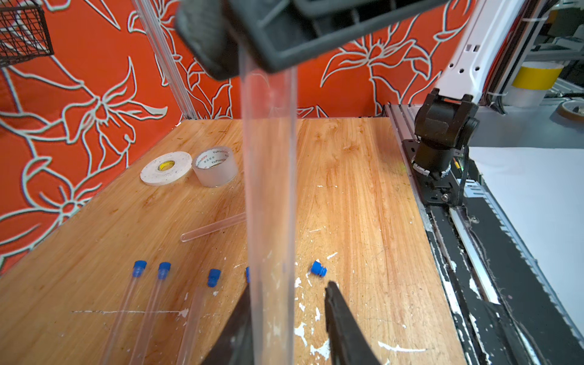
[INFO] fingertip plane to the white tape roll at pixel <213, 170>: 344 millimetres.
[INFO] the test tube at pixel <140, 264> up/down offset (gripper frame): 182 millimetres down.
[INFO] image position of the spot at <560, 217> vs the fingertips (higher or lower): Higher.
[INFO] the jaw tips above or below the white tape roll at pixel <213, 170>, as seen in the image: Below.
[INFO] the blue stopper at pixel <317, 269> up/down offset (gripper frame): 158 millimetres down.
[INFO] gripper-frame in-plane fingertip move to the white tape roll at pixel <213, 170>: 179 millimetres left, 103 millimetres down.
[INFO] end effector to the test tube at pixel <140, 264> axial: 176 millimetres.
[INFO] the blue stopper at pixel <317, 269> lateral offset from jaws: 31 millimetres right.
